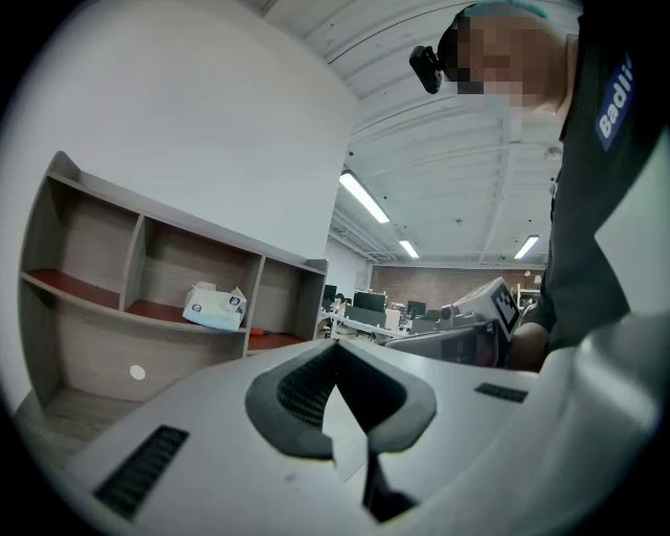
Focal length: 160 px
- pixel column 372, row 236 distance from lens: 417 cm
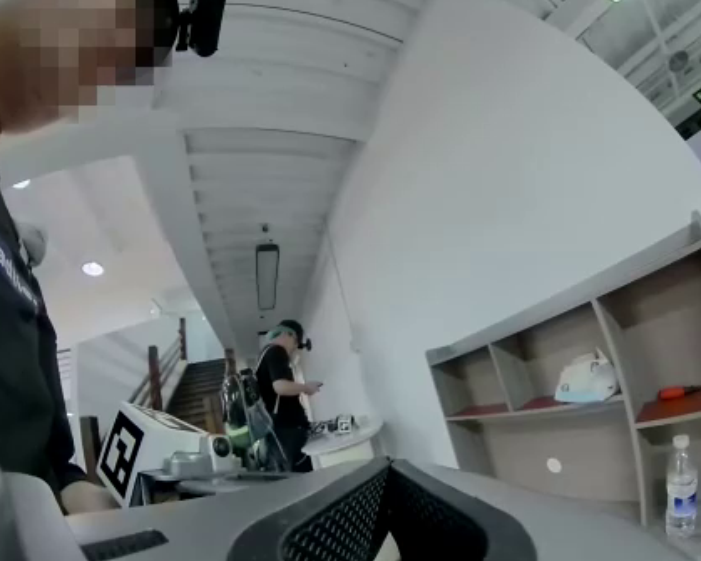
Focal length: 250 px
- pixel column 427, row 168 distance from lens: 105 cm
